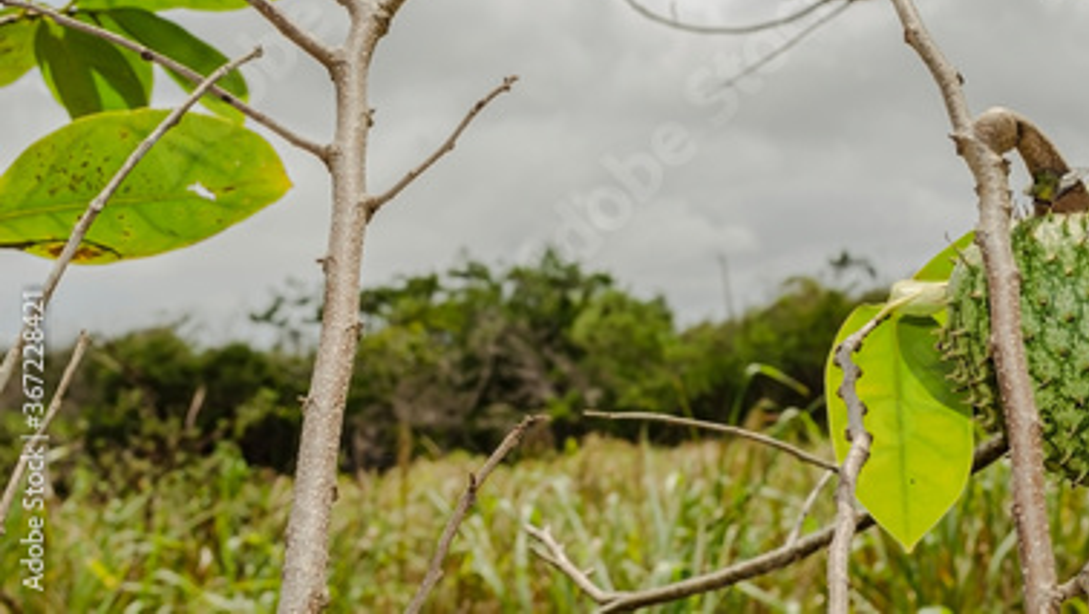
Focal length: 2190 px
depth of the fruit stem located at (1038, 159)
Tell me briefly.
Approximately 99.1 cm.

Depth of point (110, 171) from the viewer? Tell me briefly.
Roughly 98.3 cm.

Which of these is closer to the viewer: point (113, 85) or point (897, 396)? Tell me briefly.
point (897, 396)

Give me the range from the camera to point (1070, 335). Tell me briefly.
About 97.8 cm from the camera.

